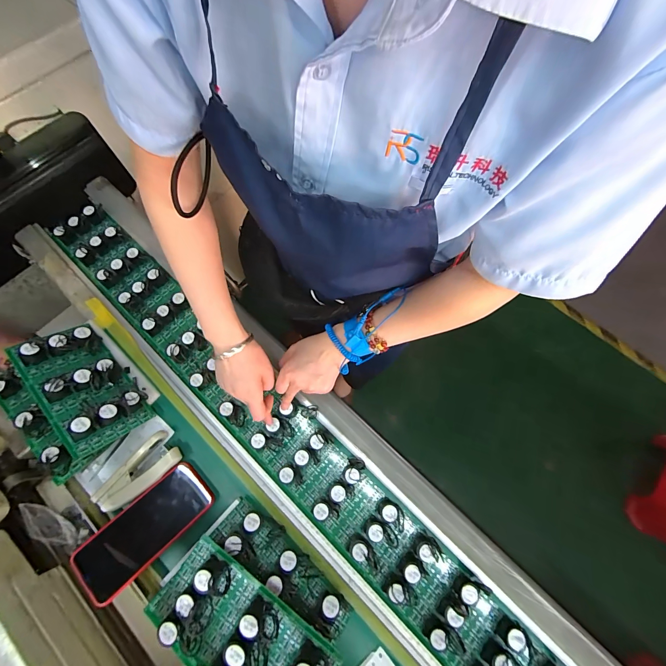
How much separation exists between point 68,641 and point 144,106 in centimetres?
65.1

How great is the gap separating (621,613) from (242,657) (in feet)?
3.959

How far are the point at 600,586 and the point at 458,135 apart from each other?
4.540 feet

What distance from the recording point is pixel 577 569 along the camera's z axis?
97.3 cm

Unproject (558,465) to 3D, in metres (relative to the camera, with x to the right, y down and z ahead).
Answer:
(0.793, 0.463, 1.101)

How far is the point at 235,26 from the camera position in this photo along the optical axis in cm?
19.9

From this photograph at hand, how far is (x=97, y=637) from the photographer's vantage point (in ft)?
1.443

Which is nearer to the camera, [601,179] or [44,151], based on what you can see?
[601,179]

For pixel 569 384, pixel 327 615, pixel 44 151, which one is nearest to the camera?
pixel 327 615

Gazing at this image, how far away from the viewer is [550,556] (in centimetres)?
99.0

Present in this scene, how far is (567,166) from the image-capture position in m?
0.177

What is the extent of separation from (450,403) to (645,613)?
78.2 cm

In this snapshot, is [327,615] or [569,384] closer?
[327,615]

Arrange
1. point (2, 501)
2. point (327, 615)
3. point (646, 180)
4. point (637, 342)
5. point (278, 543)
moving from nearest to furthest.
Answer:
point (646, 180)
point (327, 615)
point (278, 543)
point (2, 501)
point (637, 342)

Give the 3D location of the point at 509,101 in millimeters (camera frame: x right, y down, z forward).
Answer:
(96, -125, 170)

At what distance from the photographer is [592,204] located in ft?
0.662

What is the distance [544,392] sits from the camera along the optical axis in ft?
4.016

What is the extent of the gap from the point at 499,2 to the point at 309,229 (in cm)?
16.2

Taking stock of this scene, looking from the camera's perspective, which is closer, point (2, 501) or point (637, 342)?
point (2, 501)

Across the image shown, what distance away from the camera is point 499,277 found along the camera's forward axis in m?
0.295

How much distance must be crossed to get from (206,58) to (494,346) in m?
1.322

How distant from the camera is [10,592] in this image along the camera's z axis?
0.417 meters

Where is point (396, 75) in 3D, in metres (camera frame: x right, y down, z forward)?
(0.034, -0.139, 0.169)
